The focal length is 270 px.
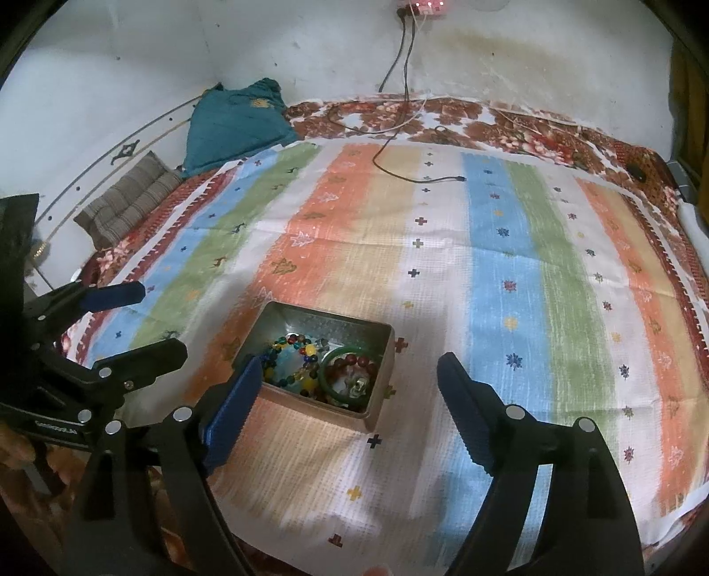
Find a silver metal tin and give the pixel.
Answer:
(385, 353)

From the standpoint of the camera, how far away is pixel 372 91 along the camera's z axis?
0.86m

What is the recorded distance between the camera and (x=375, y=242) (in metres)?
0.42

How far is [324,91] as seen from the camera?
0.91 m

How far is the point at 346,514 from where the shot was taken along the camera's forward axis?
0.606 feet

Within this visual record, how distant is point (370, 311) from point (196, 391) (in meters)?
0.24

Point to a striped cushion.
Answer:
[129,200]

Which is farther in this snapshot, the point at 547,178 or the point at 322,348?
the point at 547,178

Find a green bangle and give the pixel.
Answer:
[328,366]

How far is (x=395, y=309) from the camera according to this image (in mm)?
339

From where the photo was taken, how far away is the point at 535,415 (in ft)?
0.73

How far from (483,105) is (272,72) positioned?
0.87 meters

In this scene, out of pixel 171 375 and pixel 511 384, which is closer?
pixel 511 384

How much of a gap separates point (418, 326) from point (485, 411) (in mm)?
246

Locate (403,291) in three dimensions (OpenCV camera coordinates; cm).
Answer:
(6.6, 0.1, 35.7)

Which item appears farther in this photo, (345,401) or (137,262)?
(137,262)

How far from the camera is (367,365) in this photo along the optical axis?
0.29m

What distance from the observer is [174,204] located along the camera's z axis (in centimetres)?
63.6

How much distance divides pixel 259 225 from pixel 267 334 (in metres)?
0.27

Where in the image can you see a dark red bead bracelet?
(355,361)

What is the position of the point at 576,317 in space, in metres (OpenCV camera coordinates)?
(0.312, 0.039, 0.286)

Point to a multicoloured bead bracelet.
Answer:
(295, 344)
